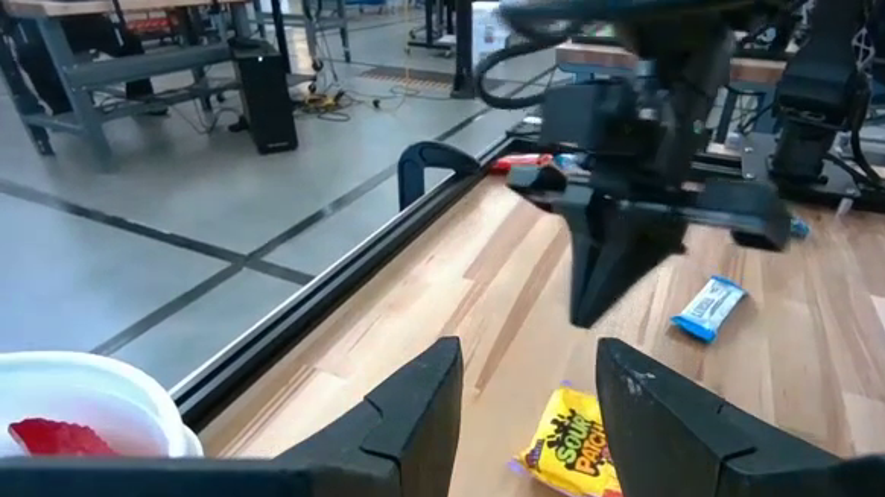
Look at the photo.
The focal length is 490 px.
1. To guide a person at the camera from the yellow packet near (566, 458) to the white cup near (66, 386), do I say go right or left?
Left.
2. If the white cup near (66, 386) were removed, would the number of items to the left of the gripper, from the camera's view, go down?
Yes.
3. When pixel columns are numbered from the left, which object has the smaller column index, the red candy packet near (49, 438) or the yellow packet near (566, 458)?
The red candy packet.
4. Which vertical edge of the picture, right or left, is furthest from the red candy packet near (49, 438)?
Right.
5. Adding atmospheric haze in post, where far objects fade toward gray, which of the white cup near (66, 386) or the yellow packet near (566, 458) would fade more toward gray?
The yellow packet.
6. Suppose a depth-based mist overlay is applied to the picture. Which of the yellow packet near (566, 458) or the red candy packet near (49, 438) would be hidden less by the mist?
The red candy packet.
